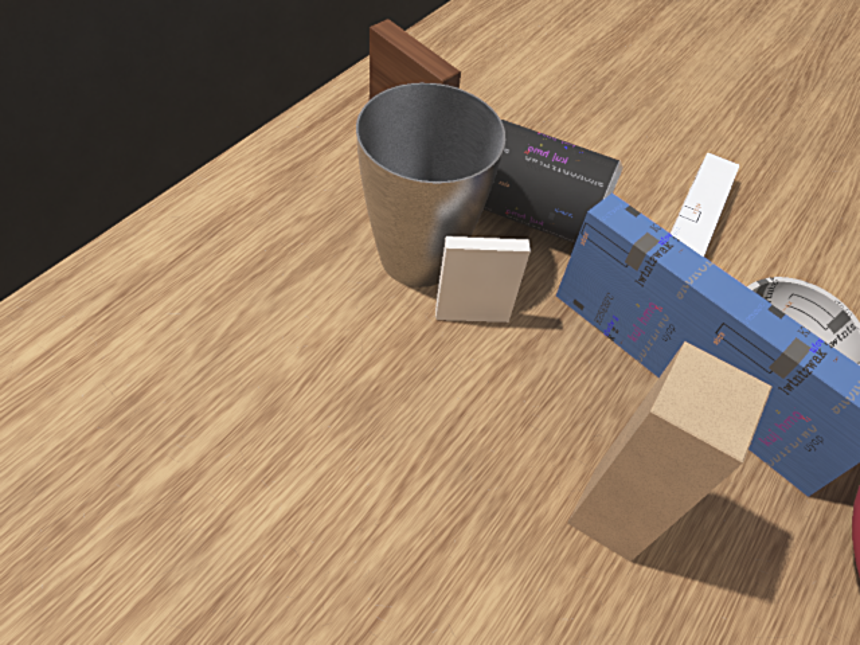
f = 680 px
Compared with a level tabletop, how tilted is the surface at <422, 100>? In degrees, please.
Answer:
87 deg
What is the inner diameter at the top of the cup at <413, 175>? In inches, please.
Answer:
3.8 inches
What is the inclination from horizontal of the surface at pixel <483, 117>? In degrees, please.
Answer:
87 deg
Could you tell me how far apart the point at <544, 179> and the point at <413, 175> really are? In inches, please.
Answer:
4.0 inches
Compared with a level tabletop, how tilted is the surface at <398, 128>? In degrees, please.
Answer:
84 deg
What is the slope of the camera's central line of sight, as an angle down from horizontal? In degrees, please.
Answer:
55 deg
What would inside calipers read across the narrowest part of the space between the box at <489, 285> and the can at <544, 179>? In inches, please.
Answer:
2.8 inches
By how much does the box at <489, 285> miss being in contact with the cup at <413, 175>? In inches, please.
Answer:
0.3 inches
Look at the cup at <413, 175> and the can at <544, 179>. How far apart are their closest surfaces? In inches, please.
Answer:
0.7 inches
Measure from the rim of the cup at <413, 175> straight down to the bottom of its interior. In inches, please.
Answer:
4.9 inches
